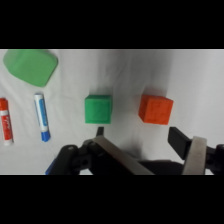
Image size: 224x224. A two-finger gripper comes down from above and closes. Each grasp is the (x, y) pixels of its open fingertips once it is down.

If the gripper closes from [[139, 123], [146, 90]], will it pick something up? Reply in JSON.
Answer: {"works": true}

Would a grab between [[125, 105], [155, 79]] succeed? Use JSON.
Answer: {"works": false, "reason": "slips"}

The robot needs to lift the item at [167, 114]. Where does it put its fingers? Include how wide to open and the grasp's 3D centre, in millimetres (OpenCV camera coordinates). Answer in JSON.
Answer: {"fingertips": [[135, 104], [171, 113]], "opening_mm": 88, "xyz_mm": [94, -10, 277]}

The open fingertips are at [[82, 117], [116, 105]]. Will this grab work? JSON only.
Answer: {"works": true}

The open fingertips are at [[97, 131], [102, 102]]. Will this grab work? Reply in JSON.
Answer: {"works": false, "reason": "finger_hits_object"}

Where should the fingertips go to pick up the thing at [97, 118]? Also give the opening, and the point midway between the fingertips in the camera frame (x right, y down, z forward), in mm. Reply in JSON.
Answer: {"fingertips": [[82, 107], [115, 108]], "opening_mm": 76, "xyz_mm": [-31, -13, 280]}

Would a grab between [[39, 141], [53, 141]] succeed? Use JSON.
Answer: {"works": false, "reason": "slips"}

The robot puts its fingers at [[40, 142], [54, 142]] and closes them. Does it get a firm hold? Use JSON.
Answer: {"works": false, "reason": "slips"}

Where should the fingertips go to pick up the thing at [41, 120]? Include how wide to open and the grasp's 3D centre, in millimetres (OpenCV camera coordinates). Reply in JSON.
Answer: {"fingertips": [[35, 118], [51, 117]], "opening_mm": 38, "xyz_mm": [-171, 11, 301]}

